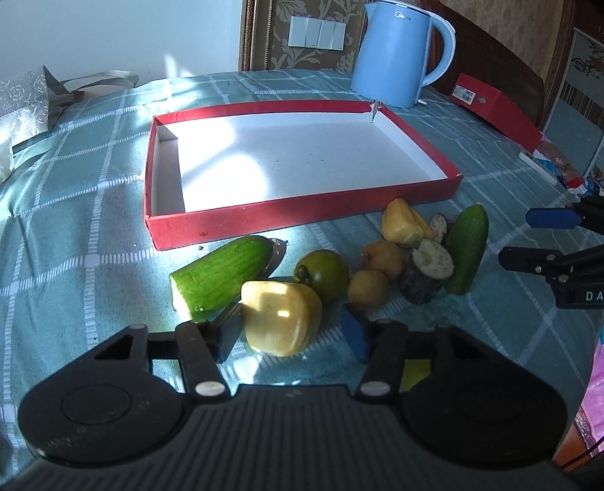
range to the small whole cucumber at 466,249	18 centimetres
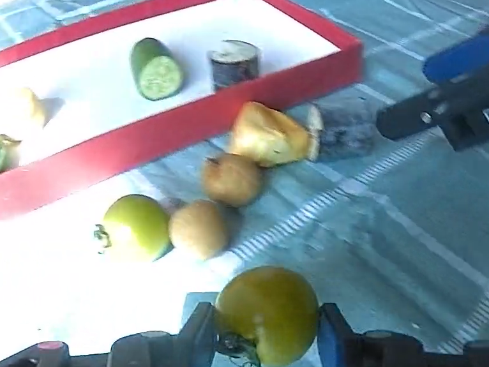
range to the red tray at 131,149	27 centimetres
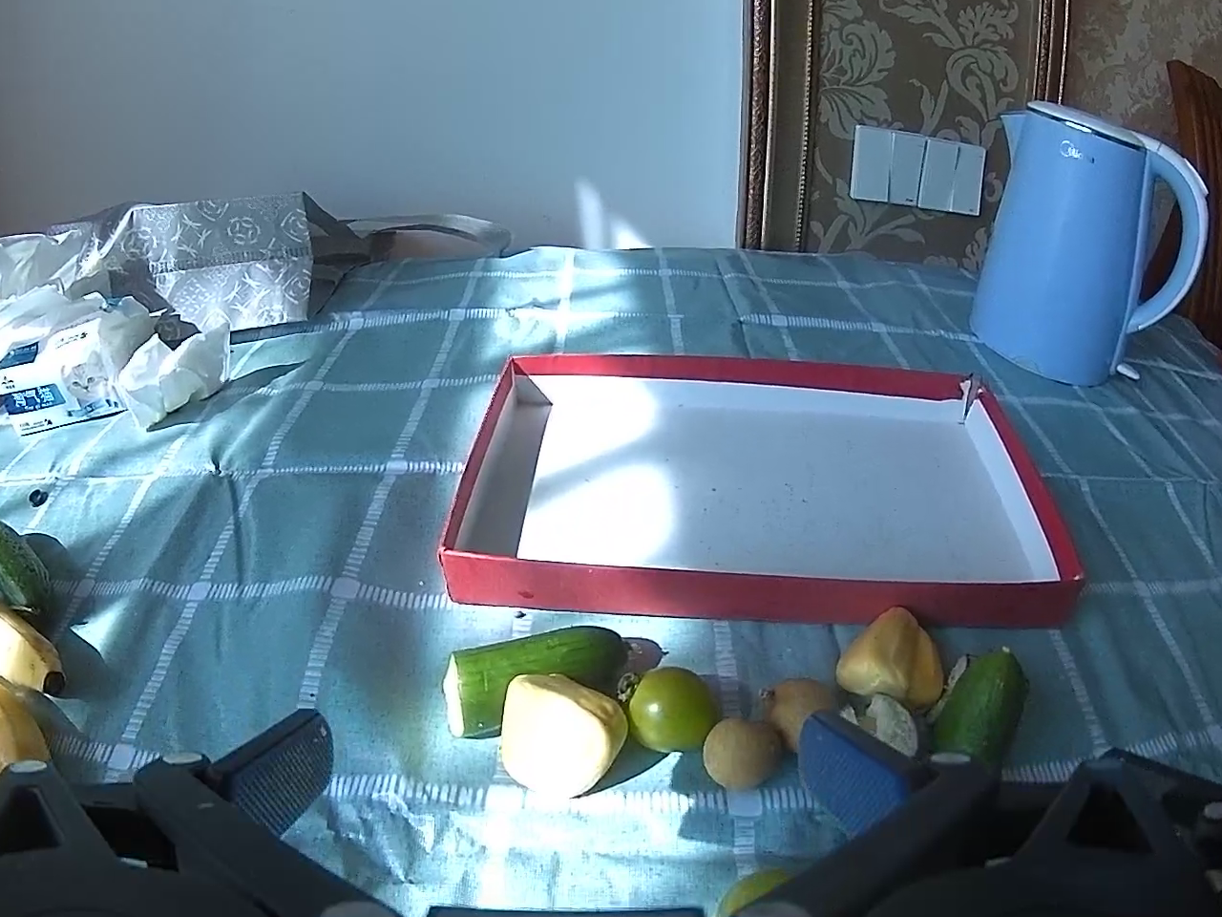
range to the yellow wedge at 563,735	25 centimetres
